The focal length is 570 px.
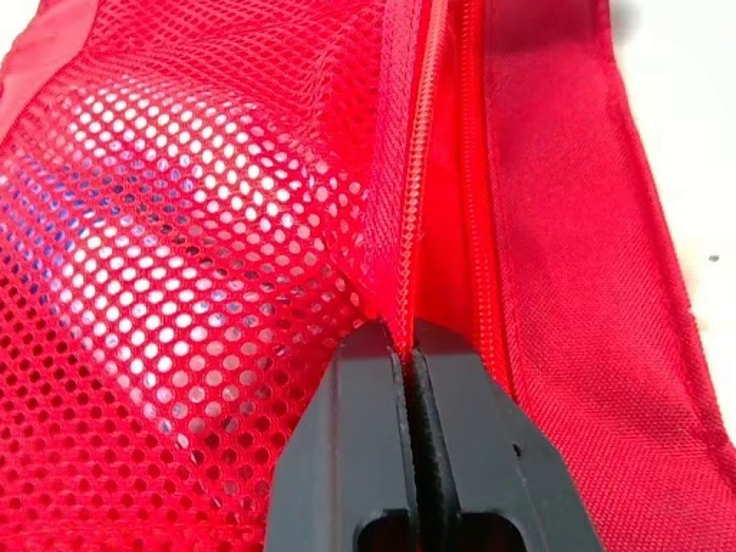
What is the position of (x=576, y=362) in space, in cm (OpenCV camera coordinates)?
(4.0, 1.6, 10.9)

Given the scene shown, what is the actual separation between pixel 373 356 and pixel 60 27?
0.537ft

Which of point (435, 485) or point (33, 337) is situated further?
point (33, 337)

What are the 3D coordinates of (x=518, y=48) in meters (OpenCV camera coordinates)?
(0.040, -0.060, 0.150)

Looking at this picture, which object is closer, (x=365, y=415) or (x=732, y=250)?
(x=365, y=415)

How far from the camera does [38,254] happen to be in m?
0.122

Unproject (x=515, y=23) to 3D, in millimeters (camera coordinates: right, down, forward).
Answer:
(39, -67, 152)

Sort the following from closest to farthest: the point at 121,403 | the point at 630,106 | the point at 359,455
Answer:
the point at 359,455, the point at 121,403, the point at 630,106

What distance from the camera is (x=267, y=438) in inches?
3.96

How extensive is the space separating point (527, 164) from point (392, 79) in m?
0.037

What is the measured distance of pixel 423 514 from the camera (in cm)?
6.6

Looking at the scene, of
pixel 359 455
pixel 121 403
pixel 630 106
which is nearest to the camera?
pixel 359 455

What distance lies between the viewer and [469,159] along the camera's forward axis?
12.4 centimetres

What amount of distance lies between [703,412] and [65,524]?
11.6 cm

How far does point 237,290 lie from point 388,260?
30 millimetres

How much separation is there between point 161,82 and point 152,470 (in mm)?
93

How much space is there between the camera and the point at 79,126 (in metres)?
0.133

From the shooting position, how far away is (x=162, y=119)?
12.9cm

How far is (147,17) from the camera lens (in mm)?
162

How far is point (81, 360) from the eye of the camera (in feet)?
0.363

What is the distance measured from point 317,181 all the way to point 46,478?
0.077 metres

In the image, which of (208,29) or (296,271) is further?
(208,29)

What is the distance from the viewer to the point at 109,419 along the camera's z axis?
10.4 centimetres
